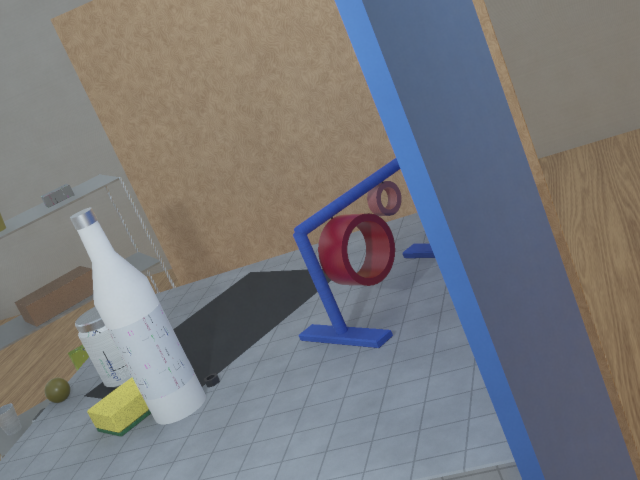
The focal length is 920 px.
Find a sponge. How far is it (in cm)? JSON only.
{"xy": [119, 410], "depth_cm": 124.2}
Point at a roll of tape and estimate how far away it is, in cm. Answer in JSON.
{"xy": [338, 249], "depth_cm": 119.0}
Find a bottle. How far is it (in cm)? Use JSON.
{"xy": [139, 328], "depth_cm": 117.9}
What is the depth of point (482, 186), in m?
1.005
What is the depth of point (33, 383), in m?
4.398
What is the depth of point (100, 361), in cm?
139.7
